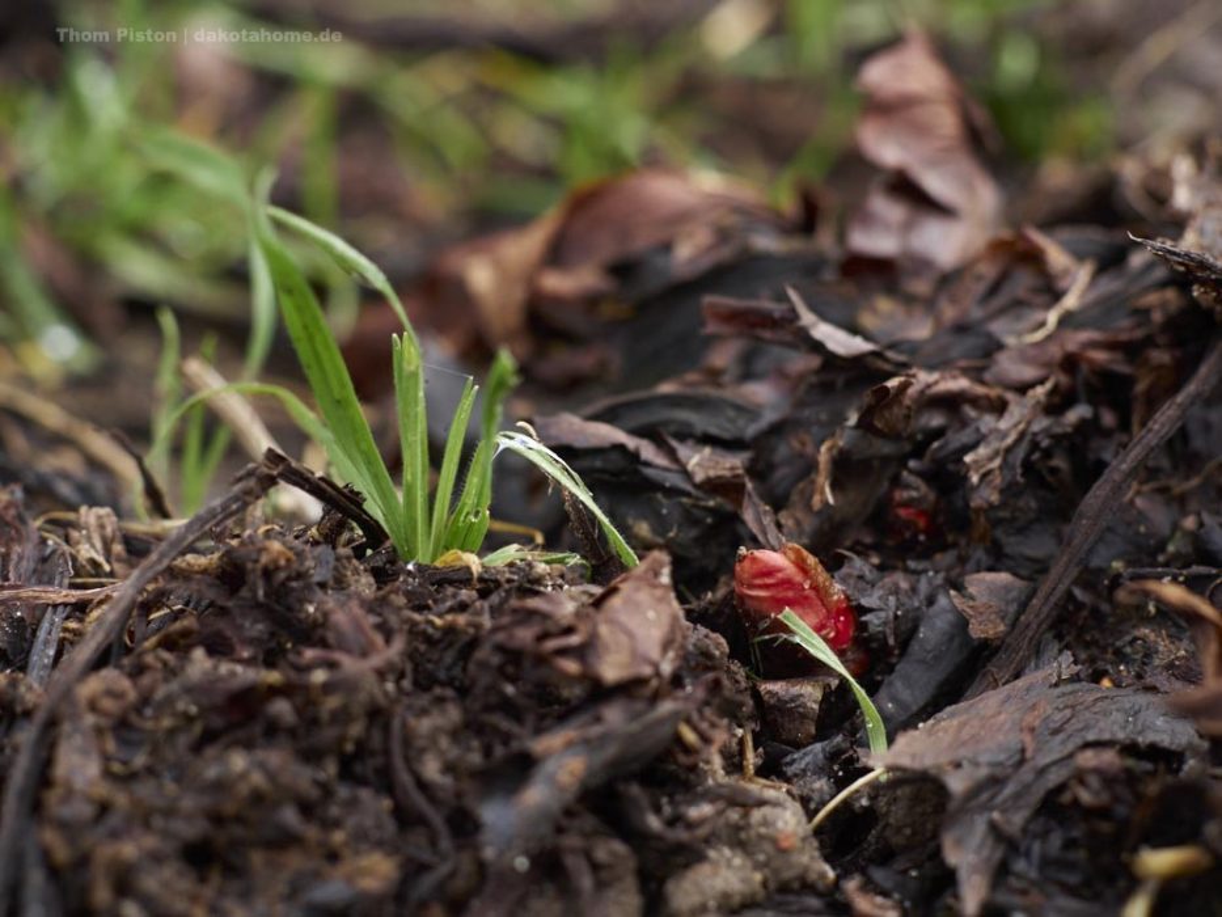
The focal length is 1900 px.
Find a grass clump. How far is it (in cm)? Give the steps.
Pixel: (354, 430)
Edges: (257, 225), (626, 563)
Size in the image = √((626 - 257)² + (563 - 225)²) = 500 px
Real size ≈ 6.7 cm
Depth = focal length × real size / size in the image = 1900 × 6.7 / 500 = 25.5 cm
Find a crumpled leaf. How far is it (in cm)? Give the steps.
Pixel: (586, 250)
Edges: (423, 308), (753, 193)
Size in the image = √((753 - 423)² + (308 - 193)²) = 349 px
Real size ≈ 7.4 cm
Depth = focal length × real size / size in the image = 1900 × 7.4 / 349 = 40.3 cm
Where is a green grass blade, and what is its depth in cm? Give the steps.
Pixel: (333, 389)
Edges: (265, 227), (404, 552)
Size in the image = √((404 - 265)² + (552 - 227)²) = 353 px
Real size ≈ 4.8 cm
Depth = focal length × real size / size in the image = 1900 × 4.8 / 353 = 25.8 cm
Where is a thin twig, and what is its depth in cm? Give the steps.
Pixel: (326, 494)
Edges: (265, 452), (389, 537)
Size in the image = √((389 - 265)² + (537 - 452)²) = 150 px
Real size ≈ 2.0 cm
Depth = focal length × real size / size in the image = 1900 × 2.0 / 150 = 25.3 cm
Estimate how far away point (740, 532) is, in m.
0.287
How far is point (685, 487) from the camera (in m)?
0.288
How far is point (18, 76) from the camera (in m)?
0.533
